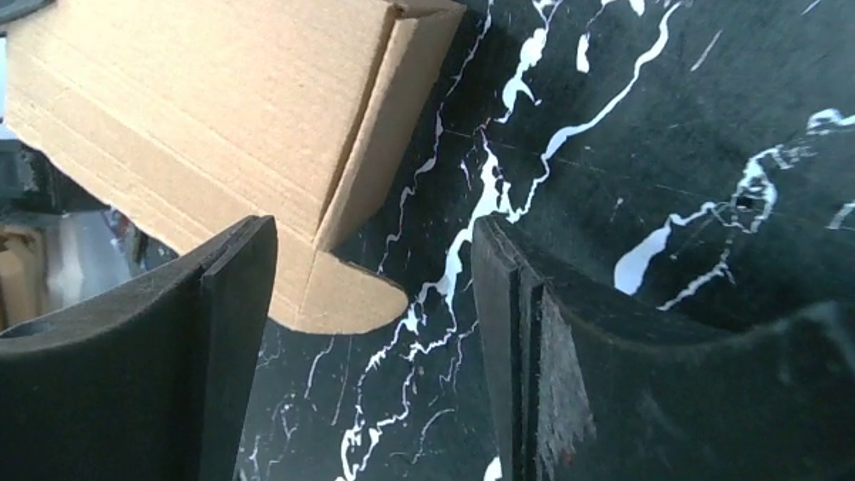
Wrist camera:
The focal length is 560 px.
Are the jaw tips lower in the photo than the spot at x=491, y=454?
no
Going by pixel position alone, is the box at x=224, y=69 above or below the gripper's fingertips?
above
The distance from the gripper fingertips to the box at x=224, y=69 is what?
87 millimeters
